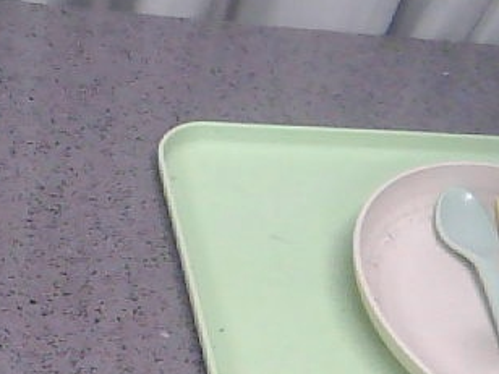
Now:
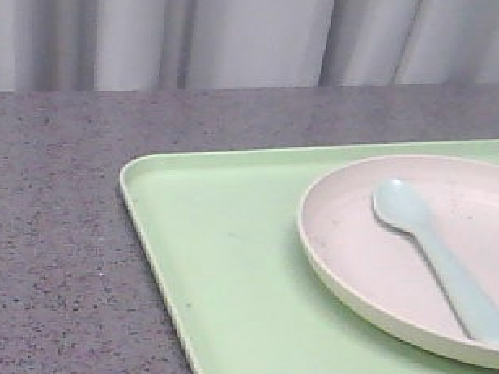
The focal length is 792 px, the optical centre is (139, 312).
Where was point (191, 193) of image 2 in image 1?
[235, 174]
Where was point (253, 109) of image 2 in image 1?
[312, 59]
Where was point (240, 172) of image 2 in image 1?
[291, 150]
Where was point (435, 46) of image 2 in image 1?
out of view
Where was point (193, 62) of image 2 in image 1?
out of view
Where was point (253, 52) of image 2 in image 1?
out of view
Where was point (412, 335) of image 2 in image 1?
out of view
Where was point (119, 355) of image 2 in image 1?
out of view
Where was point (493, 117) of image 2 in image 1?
out of view
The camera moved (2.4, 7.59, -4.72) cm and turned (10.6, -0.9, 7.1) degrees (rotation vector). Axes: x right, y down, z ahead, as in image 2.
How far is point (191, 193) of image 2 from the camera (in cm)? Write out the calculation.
Same point in image 1: (235, 174)
Lens distortion: small
Without the rotation = (235, 174) rotated by (-10.6, 0.9, -7.1) degrees = (237, 310)
Disparity in y = 310 - 193 = 117 px
Pixels from centre = 310 - 312 = -2 px
Depth = (focal length × move down - pixels from centre × move ahead) / disparity = (792 × 7.59 - (-2) × (-4.72)) / 117 = (6011.28 - 9.44) / 117 = 6001.84 / 117 = 51.3 cm
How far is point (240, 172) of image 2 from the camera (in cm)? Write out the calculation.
Same point in image 1: (291, 150)
Lens distortion: small
Without the rotation = (291, 150) rotated by (-10.6, 0.9, -7.1) degrees = (289, 280)
Disparity in y = 280 - 172 = 108 px
Pixels from centre = 280 - 312 = -32 px
Depth = (focal length × move down - pixels from centre × move ahead) / disparity = (792 × 7.59 - (-32) × (-4.72)) / 108 = (6011.28 - 151.04) / 108 = 5860.24 / 108 = 54.3 cm
